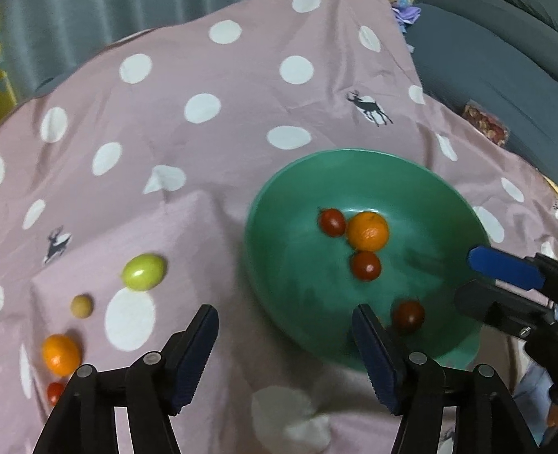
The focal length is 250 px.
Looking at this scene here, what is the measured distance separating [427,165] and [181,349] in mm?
411

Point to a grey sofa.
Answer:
(513, 65)

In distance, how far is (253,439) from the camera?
0.14 m

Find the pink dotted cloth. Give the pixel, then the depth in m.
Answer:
(207, 168), 0.340 m

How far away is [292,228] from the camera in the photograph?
25.3cm

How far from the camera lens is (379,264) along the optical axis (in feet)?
0.71

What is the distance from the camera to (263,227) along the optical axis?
20.5cm

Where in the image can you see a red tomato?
[56,392]

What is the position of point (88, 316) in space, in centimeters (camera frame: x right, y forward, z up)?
(-21.8, 21.2, -9.7)

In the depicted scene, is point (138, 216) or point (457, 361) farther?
point (138, 216)

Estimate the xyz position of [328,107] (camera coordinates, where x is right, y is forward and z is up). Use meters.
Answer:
(0.092, 0.433, 0.227)

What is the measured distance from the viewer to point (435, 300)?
0.660 feet

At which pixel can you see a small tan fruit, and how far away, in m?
(82, 305), 0.203 m

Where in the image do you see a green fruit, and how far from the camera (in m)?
(144, 271), 0.218 m

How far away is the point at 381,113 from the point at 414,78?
195 millimetres

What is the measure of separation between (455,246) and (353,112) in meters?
0.33

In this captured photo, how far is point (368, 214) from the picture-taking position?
23.5cm

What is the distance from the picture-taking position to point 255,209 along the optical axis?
19.0 cm

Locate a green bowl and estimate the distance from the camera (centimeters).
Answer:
(281, 249), 23.9 centimeters

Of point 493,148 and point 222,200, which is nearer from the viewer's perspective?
point 222,200

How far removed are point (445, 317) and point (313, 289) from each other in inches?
5.04

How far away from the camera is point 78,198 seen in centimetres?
32.7

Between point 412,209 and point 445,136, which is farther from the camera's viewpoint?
point 445,136
